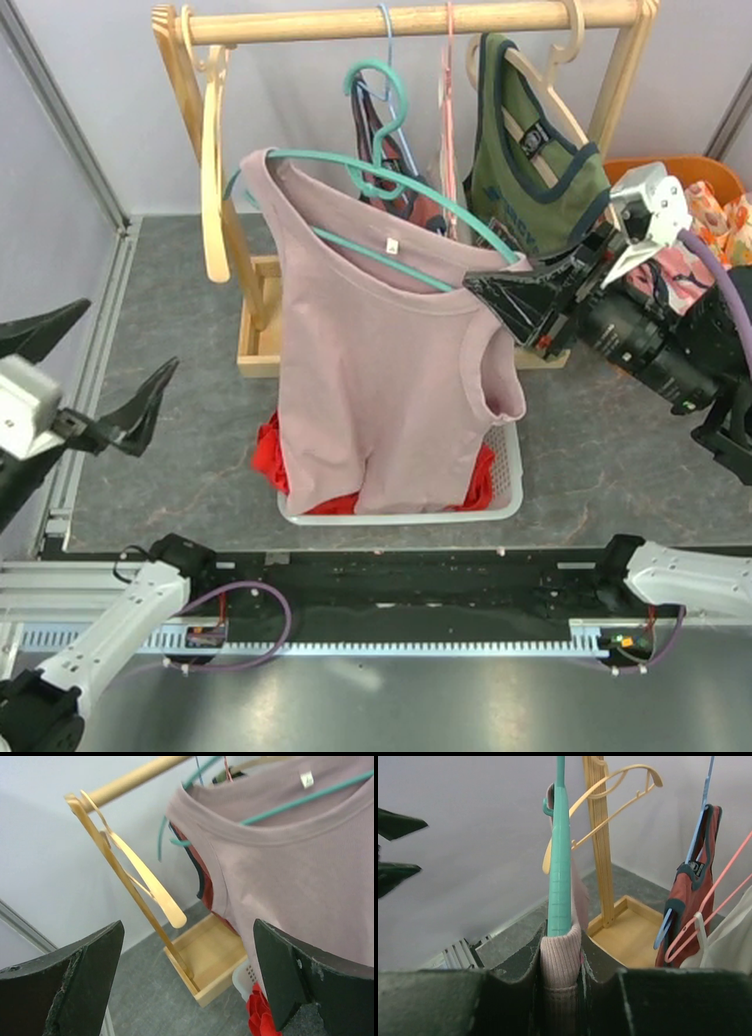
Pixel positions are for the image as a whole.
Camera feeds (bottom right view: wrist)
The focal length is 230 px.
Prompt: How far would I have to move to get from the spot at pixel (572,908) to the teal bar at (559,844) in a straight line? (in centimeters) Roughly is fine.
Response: They're about 4 cm apart.

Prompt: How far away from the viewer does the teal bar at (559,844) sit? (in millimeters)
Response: 121 mm, roughly.

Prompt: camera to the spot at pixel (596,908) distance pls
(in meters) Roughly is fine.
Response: Roughly 0.89 m from the viewpoint.

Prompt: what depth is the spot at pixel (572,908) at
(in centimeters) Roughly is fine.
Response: I'd estimate 11 cm.

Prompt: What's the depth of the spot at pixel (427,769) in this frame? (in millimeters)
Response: Its depth is about 596 mm.

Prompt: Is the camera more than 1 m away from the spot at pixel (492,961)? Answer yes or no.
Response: no

